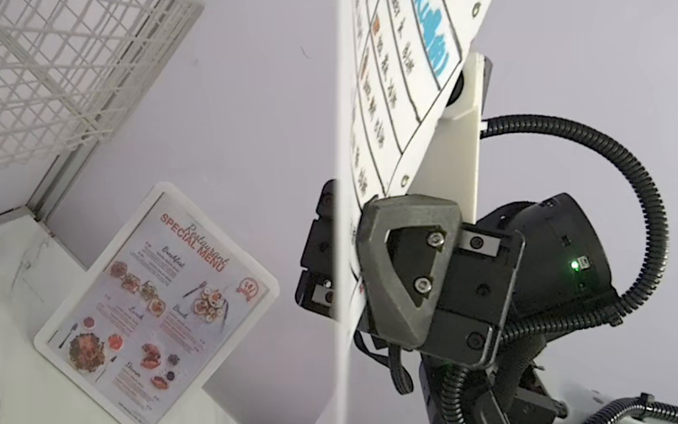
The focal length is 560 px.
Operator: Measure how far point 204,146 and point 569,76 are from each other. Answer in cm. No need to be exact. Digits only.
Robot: 43
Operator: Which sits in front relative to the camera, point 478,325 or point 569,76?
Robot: point 478,325
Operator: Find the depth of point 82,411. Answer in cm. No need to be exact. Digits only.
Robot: 54
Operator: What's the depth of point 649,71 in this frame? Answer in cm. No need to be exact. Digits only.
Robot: 70
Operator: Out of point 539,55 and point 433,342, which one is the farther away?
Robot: point 539,55
